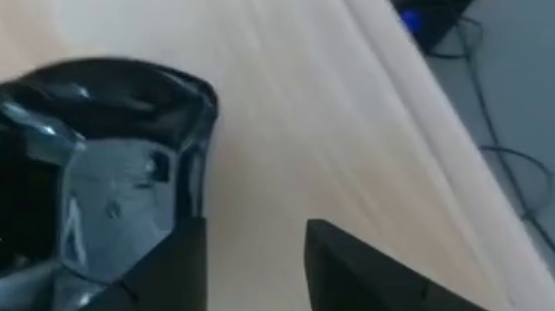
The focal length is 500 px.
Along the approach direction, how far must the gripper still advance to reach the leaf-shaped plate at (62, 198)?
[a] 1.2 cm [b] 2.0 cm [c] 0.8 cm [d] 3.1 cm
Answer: [d] 3.1 cm
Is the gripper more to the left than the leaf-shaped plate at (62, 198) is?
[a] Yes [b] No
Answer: [b] No
